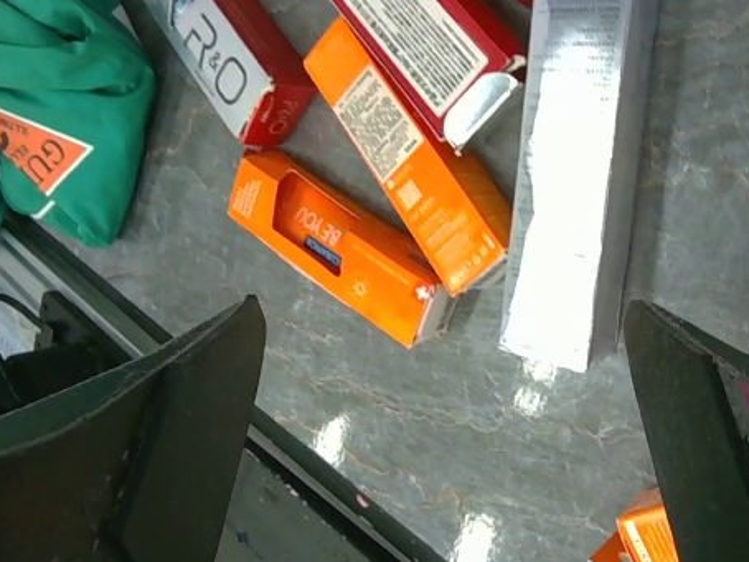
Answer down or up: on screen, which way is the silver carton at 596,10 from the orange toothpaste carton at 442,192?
up
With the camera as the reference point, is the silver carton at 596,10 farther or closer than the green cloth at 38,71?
closer
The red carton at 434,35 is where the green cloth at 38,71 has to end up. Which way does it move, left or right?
right
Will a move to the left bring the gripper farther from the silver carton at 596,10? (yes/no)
Yes.
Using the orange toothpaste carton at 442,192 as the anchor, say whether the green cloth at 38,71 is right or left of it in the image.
left
